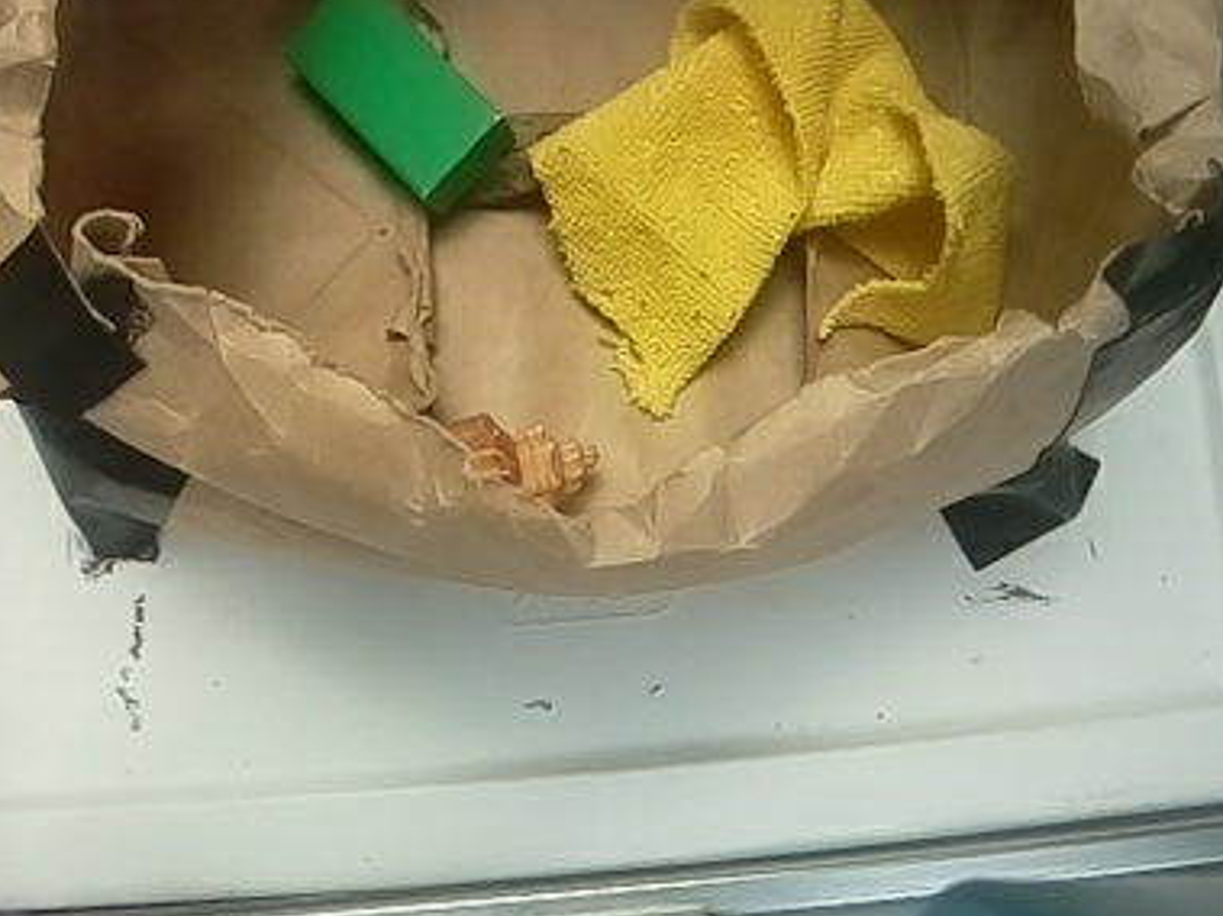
Of two statements, 'the green rectangular block located at (359,53) is left of the centre' and 'the green rectangular block located at (359,53) is right of the centre', which is false, the second or the first? the second
From the middle of the image, which direction, left or right, should a sideways sweep go so that it meets the green rectangular block located at (359,53) on its way to the border? left
